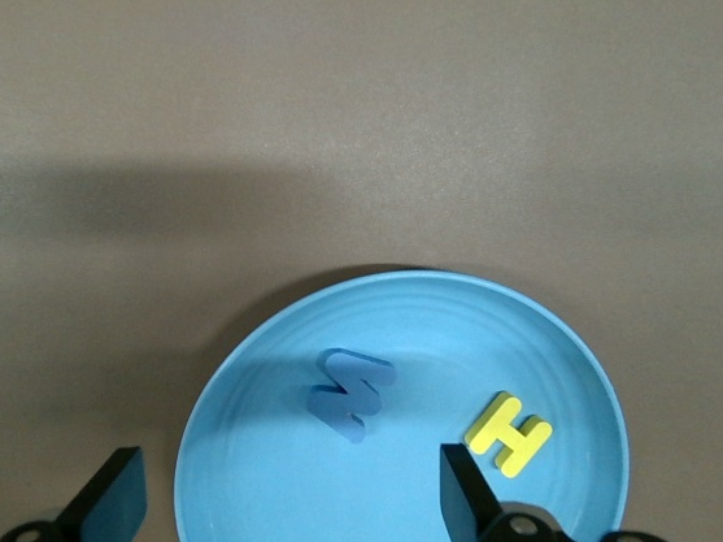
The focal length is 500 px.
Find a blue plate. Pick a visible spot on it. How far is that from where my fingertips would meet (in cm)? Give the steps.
Where the fingertips would meet: pixel (292, 451), depth ≈ 16.4 cm
Blue plate: pixel (283, 501), depth ≈ 23.0 cm
Forward = object depth - fingertip depth = 23.0 - 16.4 = 6.6 cm
Right of the fingertips ≈ -0.9 cm
Down from the fingertips ≈ 4.7 cm
Distance = sqrt(forward^2 + right^2 + down^2) = sqrt(6.6^2 + (-0.9)^2 + 4.7^2) = 8.2 cm
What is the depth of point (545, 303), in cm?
23.2
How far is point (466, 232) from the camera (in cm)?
22.4
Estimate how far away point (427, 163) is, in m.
0.219
